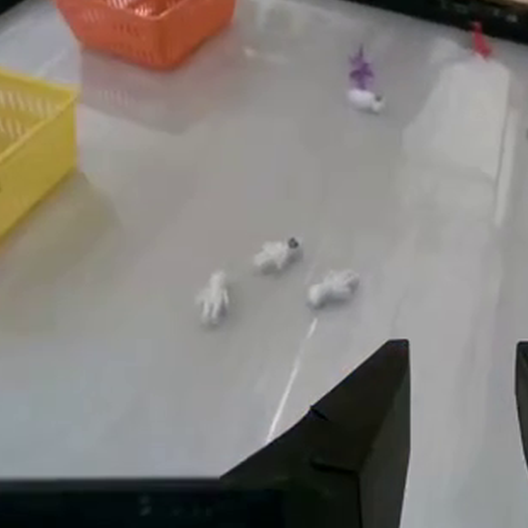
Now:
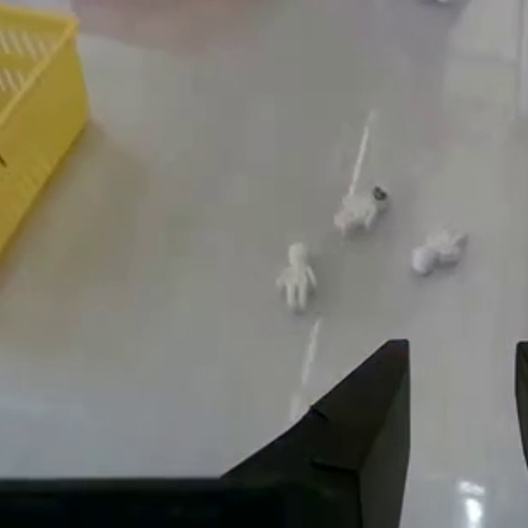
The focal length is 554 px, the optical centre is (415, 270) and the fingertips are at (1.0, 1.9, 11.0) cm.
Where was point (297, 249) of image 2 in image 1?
[217, 276]
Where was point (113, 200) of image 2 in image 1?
[81, 228]
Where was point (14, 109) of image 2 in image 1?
[15, 150]
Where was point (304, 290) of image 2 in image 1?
[217, 307]
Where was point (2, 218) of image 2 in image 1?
out of view
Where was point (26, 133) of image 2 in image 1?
[21, 169]
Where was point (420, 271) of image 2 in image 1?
[314, 303]
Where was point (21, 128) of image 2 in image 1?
[18, 164]
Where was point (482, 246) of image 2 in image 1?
[370, 290]
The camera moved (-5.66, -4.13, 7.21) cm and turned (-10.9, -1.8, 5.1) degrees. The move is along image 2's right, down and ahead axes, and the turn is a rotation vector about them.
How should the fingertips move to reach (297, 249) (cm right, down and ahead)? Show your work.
Same point in image 1: (217, 276)
Lens distortion: small
Corrected for the turn = (217, 276) rotated by (10.9, 1.8, -5.1) degrees = (231, 187)
Parallax in x = 231 - 297 = -66 px
Pixels from centre = 231 - 415 = -184 px
Depth = (focal length × move right - pixels from centre × move ahead) / parallax = (554 × (-5.66) - (-184) × 7.21) / (-66) = (-3135.64 - (-1326.64)) / (-66) = -1809 / (-66) = 27.4 cm
Right of the camera = (x - centre x) × depth / focal length = (297 - 415) × 27.4 / 554 = -5.8 cm
Down from the camera = (y - centre y) × depth / focal length = (249 - 270) × 27.4 / 554 = -1.0 cm
Offset = (right, down, depth) - fingertips = (-5.8, -1.0, 27.4) - (1.0, 1.9, 11.0) = (-6.8, -2.9, 16.4) cm
Is that point where the fingertips would close? no
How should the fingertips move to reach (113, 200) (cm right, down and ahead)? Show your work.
Same point in image 1: (81, 228)
Lens distortion: small
Corrected for the turn = (81, 228) rotated by (10.9, 1.8, -5.1) degrees = (88, 151)
Parallax in y = 151 - 200 = -49 px
Pixels from centre = 151 - 270 = -119 px
Depth = (focal length × move down - pixels from centre × move ahead) / parallax = (554 × (-4.13) - (-119) × 7.21) / (-49) = (-2288.02 - (-857.99)) / (-49) = -1430.03 / (-49) = 29.2 cm
Right of the camera ≈ -16.1 cm
Down from the camera ≈ -3.7 cm
Offset = (right, down, depth) - fingertips = (-16.1, -3.7, 29.2) - (1.0, 1.9, 11.0) = (-17.1, -5.6, 18.2) cm
Is that point where the fingertips would close? no
